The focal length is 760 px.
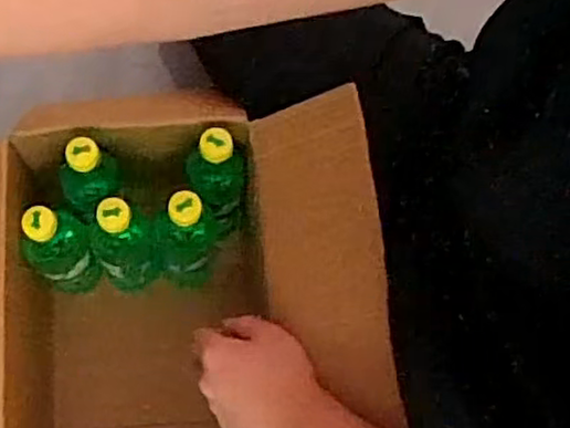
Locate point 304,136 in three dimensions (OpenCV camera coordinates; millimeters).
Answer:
(16, -68, 672)

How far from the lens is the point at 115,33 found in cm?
38.2

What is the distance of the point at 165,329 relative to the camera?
2.904 feet

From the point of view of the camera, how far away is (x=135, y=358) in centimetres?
87.0

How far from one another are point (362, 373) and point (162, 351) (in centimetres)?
35.4

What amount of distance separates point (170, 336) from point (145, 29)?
563 mm

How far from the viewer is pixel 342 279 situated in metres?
0.64

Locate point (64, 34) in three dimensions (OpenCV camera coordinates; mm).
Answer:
(-114, -93, 378)

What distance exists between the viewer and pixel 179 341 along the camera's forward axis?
889 millimetres

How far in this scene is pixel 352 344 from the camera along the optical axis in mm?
609

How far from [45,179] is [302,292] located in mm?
275

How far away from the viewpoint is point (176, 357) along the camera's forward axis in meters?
0.88

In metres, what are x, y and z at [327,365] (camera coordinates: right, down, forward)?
(0.032, 0.120, 0.616)

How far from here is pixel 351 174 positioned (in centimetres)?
64.5

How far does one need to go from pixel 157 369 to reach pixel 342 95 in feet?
1.35

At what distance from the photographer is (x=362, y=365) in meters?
0.59

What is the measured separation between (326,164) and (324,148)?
0.045 ft
